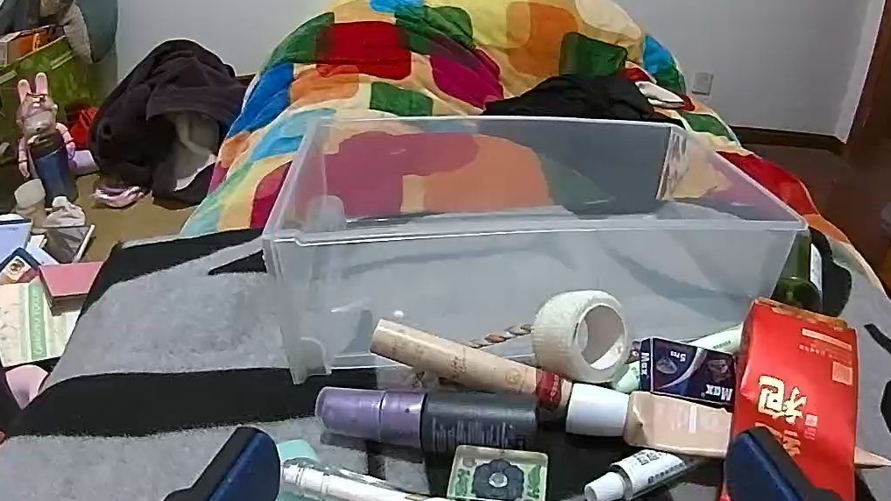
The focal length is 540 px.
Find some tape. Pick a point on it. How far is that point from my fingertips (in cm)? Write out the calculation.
Where the fingertips would meet: pixel (502, 418), depth ~ 13.1 cm
Tape: pixel (578, 328), depth ~ 21.0 cm
Ahead = object depth - fingertip depth = 21.0 - 13.1 = 7.9 cm
Right of the fingertips ~ 3.0 cm
Down from the fingertips ~ -1.5 cm
Total distance = sqrt(ahead**2 + right**2 + down**2) = sqrt(7.9**2 + 3.0**2 + (-1.5)**2) = 8.6 cm
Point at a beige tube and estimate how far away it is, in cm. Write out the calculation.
Pixel: (461, 363)
Opposite edges: (373, 336), (569, 398)
Size in pixels = sqrt((569 - 373)**2 + (398 - 336)**2) = 206 px
Physical size ~ 8.2 cm
Distance from the camera = focal length * physical size / size in pixels = 540 * 8.2 / 206 = 21.5 cm
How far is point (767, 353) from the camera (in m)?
0.21
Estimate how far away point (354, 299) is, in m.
0.22
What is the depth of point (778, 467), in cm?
8.6
